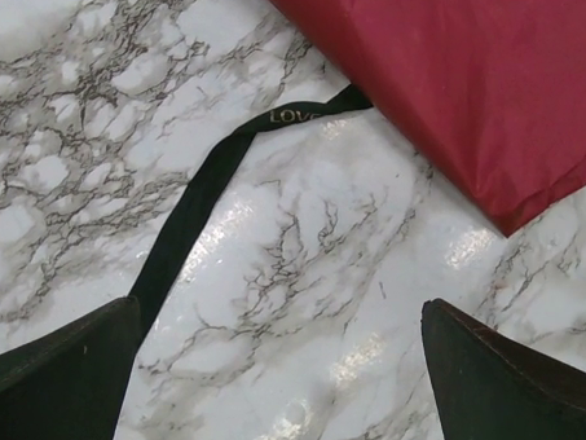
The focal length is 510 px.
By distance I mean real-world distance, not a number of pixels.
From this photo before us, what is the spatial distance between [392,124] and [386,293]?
0.116 m

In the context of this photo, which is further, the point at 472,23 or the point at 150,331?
the point at 150,331

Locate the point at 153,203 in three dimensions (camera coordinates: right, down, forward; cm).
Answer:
(-9.5, -1.1, 34.6)

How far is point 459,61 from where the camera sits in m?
0.305

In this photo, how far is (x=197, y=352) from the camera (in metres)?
0.344

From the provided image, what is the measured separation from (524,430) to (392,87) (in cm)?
26.0

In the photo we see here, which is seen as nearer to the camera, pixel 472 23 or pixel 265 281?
pixel 472 23

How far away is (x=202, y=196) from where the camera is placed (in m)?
0.346

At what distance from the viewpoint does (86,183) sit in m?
0.345

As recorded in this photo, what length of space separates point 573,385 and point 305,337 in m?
0.273

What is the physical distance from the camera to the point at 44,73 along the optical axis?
34.6cm

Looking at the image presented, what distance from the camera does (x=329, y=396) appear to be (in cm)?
34.6

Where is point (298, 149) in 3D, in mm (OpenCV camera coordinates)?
(4, -48, 350)

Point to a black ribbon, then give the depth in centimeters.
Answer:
(193, 207), 34.6 centimeters

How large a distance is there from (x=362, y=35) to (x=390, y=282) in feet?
0.530

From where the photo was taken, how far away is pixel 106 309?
5.28 inches

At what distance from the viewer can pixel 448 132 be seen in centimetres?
31.3

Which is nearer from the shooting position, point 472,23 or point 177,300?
point 472,23
